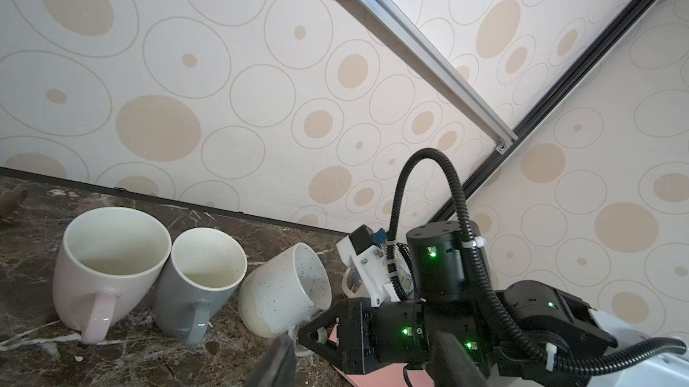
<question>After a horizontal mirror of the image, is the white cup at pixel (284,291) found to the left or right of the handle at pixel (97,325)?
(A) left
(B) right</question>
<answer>A</answer>
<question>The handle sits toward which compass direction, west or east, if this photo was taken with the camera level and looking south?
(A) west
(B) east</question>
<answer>B</answer>
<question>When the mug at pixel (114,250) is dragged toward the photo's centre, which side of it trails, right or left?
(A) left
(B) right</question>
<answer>A</answer>
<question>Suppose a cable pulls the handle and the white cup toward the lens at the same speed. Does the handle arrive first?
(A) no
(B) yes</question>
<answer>B</answer>
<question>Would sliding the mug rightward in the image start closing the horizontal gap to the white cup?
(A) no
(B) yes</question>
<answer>B</answer>
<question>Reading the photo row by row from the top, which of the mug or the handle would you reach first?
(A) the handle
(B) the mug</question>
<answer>B</answer>
